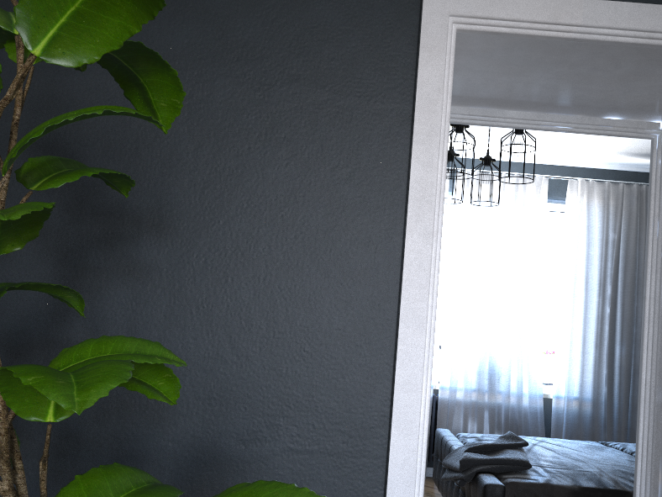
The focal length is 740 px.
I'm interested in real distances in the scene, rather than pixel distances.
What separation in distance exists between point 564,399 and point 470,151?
7.87ft

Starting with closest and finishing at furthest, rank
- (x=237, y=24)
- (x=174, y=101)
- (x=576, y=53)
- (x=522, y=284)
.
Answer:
1. (x=174, y=101)
2. (x=237, y=24)
3. (x=576, y=53)
4. (x=522, y=284)

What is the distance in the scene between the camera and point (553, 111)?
303 centimetres

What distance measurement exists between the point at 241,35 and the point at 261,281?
2.34ft

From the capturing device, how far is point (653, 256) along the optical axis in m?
3.01

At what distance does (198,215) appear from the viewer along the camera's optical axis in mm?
2125

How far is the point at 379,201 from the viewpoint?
6.96 ft

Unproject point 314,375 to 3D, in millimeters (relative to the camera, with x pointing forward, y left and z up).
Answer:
(2073, 46, -355)

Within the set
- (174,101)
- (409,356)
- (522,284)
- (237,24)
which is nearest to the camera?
(174,101)

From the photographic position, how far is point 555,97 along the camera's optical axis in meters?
2.86

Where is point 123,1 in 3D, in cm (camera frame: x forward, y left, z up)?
(97, 26, 31)

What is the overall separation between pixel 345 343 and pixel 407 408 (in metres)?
0.25

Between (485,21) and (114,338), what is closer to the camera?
(114,338)

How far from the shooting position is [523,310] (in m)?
6.54

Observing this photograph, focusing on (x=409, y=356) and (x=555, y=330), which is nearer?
(x=409, y=356)

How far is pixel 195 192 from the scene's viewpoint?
2132 mm

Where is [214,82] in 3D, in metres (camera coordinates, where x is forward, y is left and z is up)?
(2.16, 0.33, 0.47)

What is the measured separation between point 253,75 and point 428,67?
500 millimetres

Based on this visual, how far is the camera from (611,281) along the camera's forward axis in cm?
661

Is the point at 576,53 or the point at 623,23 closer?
the point at 623,23

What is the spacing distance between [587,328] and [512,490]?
308 cm

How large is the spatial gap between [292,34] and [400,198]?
571mm

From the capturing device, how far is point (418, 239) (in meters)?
2.07
